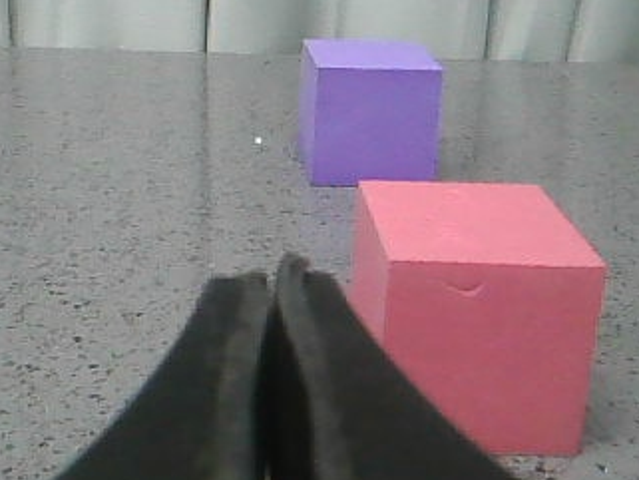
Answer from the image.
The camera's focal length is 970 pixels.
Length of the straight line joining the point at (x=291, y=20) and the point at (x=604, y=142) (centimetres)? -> 26.8 cm
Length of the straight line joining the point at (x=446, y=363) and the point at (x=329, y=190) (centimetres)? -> 20.2 cm
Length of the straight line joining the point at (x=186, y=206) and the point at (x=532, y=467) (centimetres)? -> 21.0 cm
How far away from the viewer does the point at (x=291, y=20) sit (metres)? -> 0.730 m
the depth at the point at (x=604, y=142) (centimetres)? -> 57.0 cm
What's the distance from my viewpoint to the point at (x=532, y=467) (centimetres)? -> 28.9 cm
